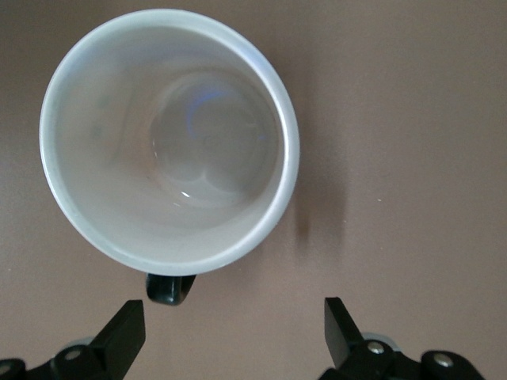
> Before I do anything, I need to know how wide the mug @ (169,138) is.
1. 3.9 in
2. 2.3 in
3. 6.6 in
1
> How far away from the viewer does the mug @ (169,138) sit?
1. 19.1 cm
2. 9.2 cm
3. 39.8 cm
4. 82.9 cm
1
